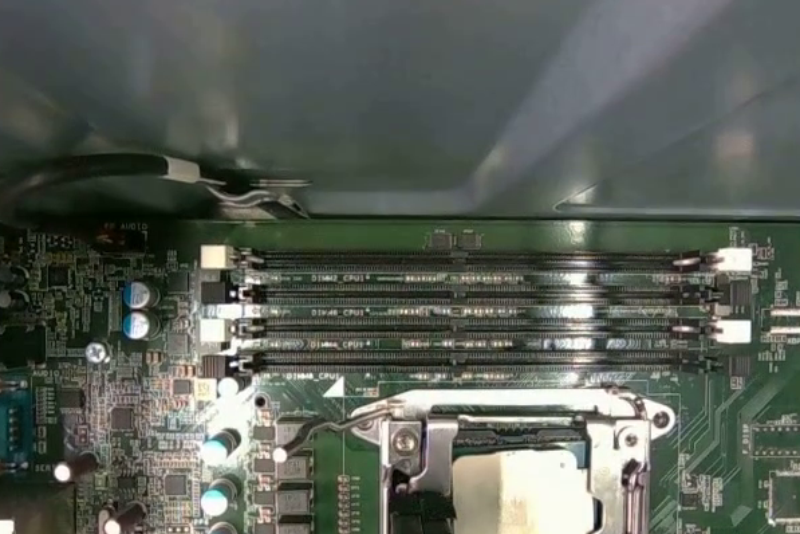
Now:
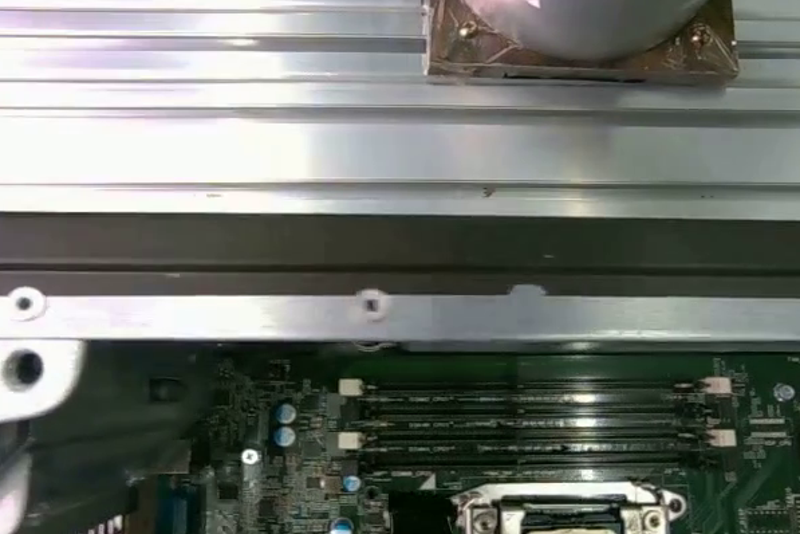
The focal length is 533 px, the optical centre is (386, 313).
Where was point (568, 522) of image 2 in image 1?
[517, 441]
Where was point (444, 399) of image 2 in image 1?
[357, 278]
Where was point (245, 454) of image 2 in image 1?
[91, 349]
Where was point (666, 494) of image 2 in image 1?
[650, 405]
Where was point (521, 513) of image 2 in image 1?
[455, 427]
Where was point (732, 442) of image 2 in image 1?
[745, 337]
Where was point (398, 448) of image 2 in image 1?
[295, 343]
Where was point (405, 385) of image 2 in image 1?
[304, 259]
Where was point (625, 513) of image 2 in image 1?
[593, 429]
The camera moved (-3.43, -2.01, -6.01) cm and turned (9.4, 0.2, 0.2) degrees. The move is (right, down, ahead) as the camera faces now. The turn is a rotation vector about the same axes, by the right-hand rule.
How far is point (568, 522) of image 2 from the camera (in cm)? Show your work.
In image 1: (517, 441)
Lens distortion: small
Corrected for the turn = (517, 441) rotated by (-9.4, -0.2, -0.2) degrees = (523, 538)
Shift in x = 523 - 568 = -45 px
Pixels from centre = 523 - 386 = 137 px
Depth = (focal length × move right - pixels from centre × move ahead) / shift = (533 × (-3.43) - 137 × (-6.01)) / (-45) = (-1828.19 - (-823.37)) / (-45) = -1004.82 / (-45) = 22.3 cm
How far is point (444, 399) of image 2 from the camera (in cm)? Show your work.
In image 1: (357, 278)
Lens distortion: small
Corrected for the turn = (357, 278) rotated by (-9.4, -0.2, -0.2) degrees = (355, 366)
Shift in x = 355 - 444 = -89 px
Pixels from centre = 355 - 386 = -31 px
Depth = (focal length × move right - pixels from centre × move ahead) / shift = (533 × (-3.43) - (-31) × (-6.01)) / (-89) = (-1828.19 - 186.31) / (-89) = -2014.5 / (-89) = 22.6 cm
